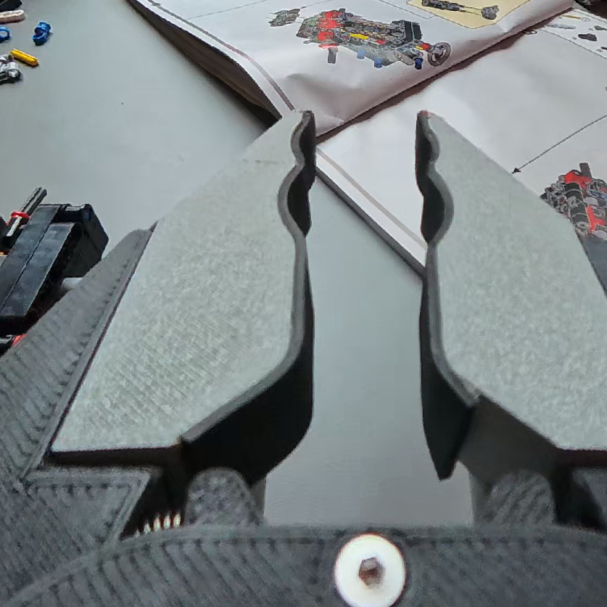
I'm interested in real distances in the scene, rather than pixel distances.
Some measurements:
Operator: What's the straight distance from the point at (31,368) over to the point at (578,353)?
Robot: 6.8 centimetres
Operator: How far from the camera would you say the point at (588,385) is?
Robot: 7.1 centimetres
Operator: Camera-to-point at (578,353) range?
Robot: 7.4 centimetres
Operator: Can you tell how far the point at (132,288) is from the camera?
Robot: 8.8 centimetres
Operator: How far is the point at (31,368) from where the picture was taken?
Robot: 8.0 centimetres
